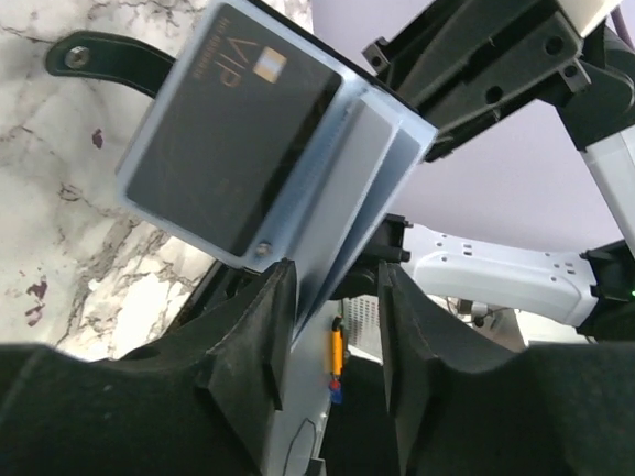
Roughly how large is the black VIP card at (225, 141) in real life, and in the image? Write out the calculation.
True size: about 8.2 cm
Endpoints: (179, 225), (283, 40)
Apparent size = sqrt((283 - 179)^2 + (225 - 40)^2) = 212 px
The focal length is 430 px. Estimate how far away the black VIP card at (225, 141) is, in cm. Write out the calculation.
Depth = focal length * true size / apparent size = 430 * 8.2 / 212 = 16.6 cm
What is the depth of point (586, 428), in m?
0.03
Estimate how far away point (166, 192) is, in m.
0.17
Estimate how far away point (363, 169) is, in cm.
16.1
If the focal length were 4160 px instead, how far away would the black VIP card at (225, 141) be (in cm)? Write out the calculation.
Depth = focal length * true size / apparent size = 4160 * 8.2 / 212 = 160.9 cm
